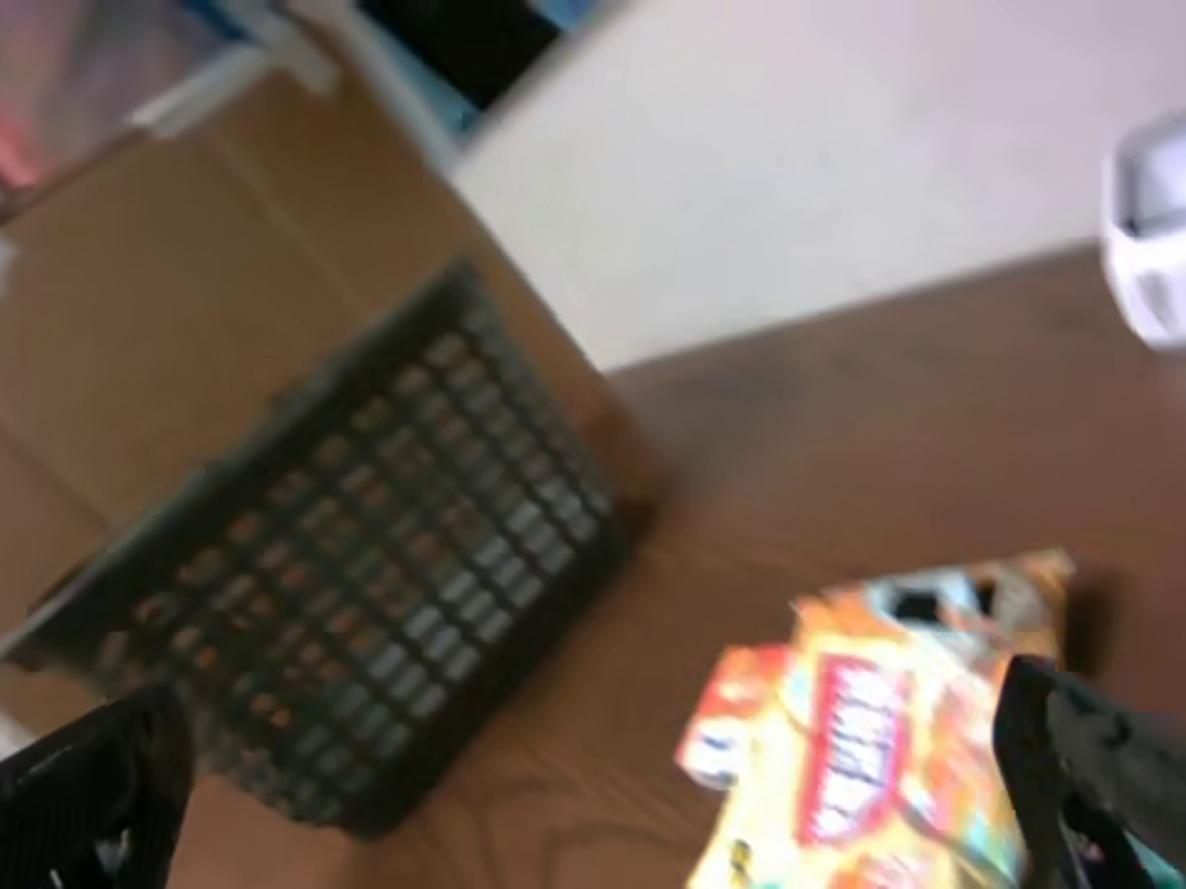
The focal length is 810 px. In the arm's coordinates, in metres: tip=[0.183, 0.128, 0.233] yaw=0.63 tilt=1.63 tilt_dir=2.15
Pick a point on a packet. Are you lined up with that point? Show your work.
Packet: at (868, 803)
Where the gripper would land if lowered straight down: below the picture
Gap right in the picture ~ -0.017 m
Gap up in the picture ~ 0.171 m
Picture right, in the arm's axes = (cos(yaw), sin(yaw)) = (cos(0.63), sin(0.63)) = (0.808, 0.589)
Picture up, in the arm's axes = (-sin(yaw), cos(yaw)) = (-0.589, 0.808)
Move = gap right * picture right + gap up * picture up = -0.017 * (0.808, 0.589) + 0.171 * (-0.589, 0.808) = (-0.114, 0.128) m
New position = tip + move = (0.183, 0.128) + (-0.114, 0.128) = (0.069, 0.256) m
Distance to move = sqrt((-0.114)**2 + 0.128**2) = 0.171 m
Lined up (within 0.02 m)? 0.171 >= 0.02, so no
